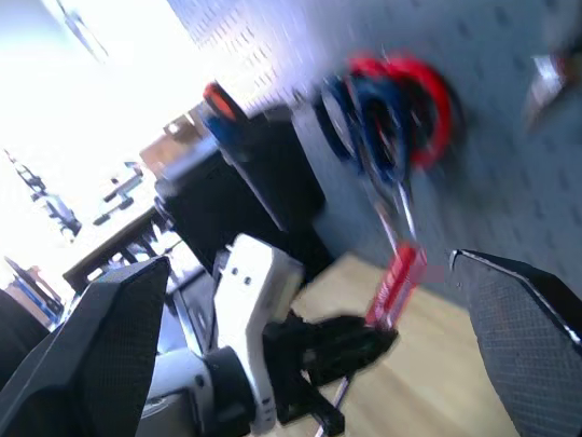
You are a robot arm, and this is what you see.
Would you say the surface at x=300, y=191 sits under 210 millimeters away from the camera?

no

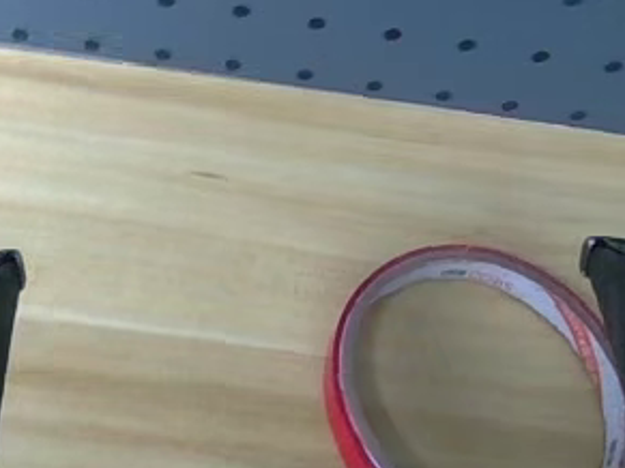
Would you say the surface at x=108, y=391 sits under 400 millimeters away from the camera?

yes

